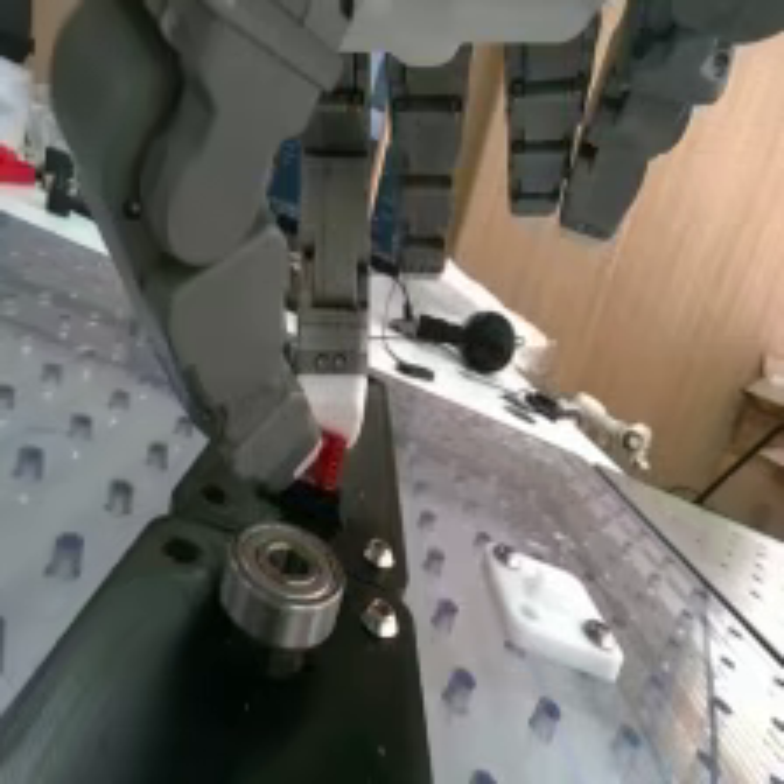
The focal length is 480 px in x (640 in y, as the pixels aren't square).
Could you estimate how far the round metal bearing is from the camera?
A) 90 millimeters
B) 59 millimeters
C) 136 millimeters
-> A
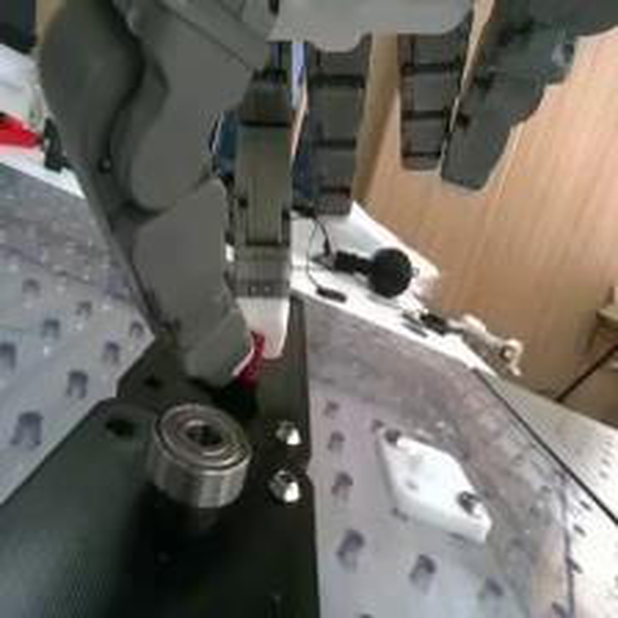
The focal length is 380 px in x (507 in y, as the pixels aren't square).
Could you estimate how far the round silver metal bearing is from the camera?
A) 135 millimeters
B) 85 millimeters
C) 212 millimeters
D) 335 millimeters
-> B
